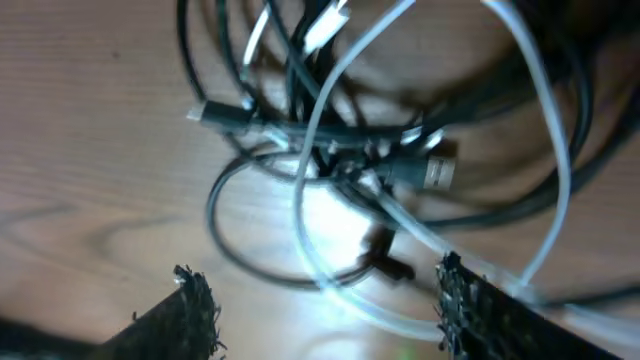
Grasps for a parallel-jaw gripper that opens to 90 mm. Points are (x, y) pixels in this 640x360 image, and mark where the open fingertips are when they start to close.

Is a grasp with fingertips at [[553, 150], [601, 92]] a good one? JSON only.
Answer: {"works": false, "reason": "slips"}

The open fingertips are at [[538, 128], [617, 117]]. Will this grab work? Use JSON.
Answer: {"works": true}

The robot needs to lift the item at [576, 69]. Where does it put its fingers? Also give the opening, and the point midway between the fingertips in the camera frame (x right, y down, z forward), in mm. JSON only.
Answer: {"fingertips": [[539, 100], [619, 89]], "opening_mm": 26, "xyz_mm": [102, -33, 126]}

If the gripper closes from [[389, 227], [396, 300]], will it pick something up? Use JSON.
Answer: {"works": true}

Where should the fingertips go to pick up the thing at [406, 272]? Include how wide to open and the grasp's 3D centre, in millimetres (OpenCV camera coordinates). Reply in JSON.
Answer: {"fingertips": [[386, 284], [399, 245]], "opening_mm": 34, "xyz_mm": [45, 52, 192]}

